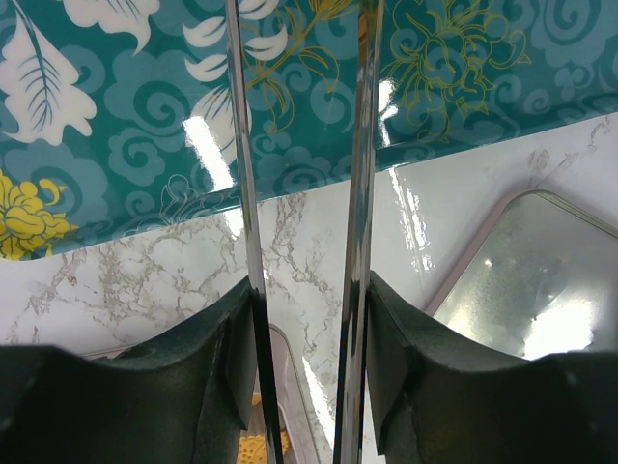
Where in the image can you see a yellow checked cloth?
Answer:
I don't see the yellow checked cloth anywhere in the frame.
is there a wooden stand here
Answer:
no
